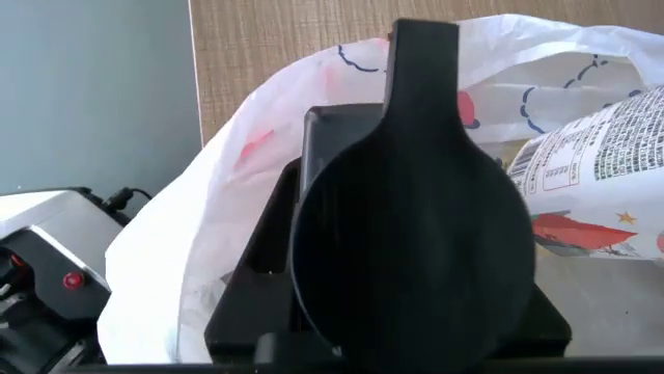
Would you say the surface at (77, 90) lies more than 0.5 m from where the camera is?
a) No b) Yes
b) Yes
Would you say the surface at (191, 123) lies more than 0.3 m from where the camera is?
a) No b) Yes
b) Yes
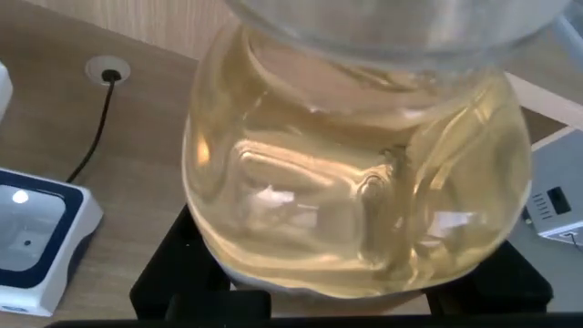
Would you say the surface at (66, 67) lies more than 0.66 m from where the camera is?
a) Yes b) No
b) No
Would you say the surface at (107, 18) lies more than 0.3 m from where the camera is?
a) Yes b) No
a) Yes
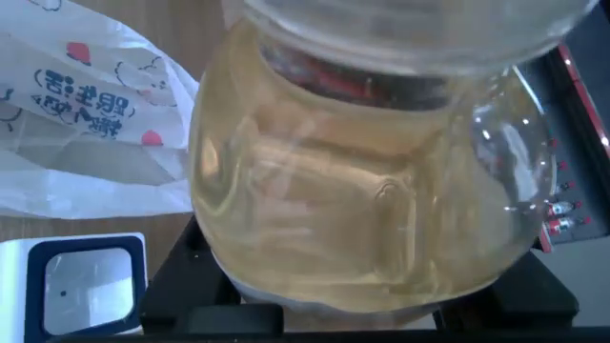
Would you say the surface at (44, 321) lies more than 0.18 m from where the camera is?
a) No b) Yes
b) Yes
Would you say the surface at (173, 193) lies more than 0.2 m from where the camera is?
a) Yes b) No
a) Yes
